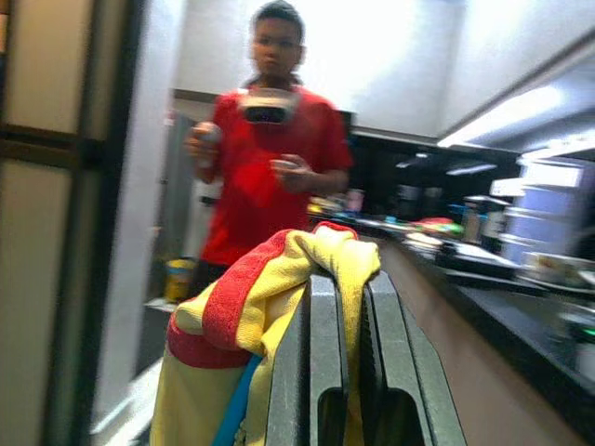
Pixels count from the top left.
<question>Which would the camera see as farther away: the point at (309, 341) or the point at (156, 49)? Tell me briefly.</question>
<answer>The point at (156, 49) is the more distant one.</answer>
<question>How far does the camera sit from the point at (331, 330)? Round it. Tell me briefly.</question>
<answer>The point at (331, 330) sits about 0.07 m away.</answer>
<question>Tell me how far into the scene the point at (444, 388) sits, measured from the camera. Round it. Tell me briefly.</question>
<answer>I'd estimate 0.07 m.</answer>
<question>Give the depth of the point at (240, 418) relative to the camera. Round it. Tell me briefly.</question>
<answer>Maybe 0.10 m.</answer>
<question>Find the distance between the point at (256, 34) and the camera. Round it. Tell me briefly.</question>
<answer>Roughly 1.11 m.</answer>
